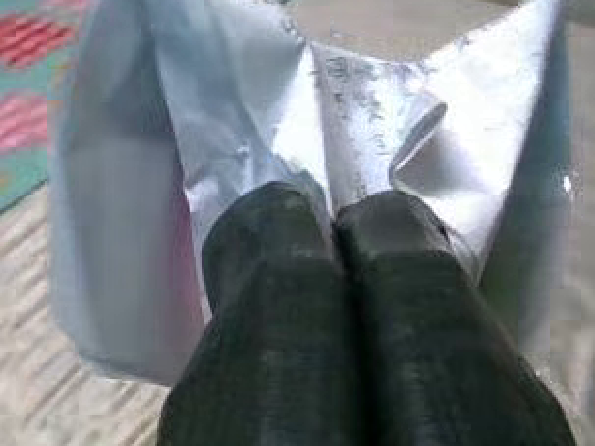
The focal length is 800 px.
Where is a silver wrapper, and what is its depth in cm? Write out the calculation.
Position in the image: (199, 97)
Endpoints: (51, 136), (558, 212)
Size in pixels = √((558 − 51)² + (212 − 136)²) = 513 px
Actual size ≈ 8.0 cm
Distance = focal length × actual size / size in pixels = 800 × 8.0 / 513 = 12.5 cm
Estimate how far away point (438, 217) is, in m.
0.116
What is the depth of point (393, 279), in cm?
7.6
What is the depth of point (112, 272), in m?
0.124
